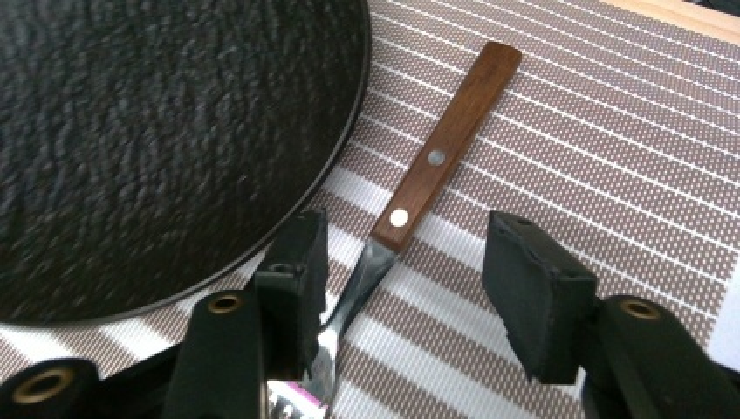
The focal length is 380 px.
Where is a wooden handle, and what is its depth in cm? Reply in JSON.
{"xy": [445, 147], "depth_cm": 14.7}
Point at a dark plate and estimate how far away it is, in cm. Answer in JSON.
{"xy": [180, 102], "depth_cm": 16.6}
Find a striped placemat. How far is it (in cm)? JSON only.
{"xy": [602, 157], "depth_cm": 15.0}
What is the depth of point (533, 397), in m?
0.13
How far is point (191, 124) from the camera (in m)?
0.16
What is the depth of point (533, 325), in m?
0.08
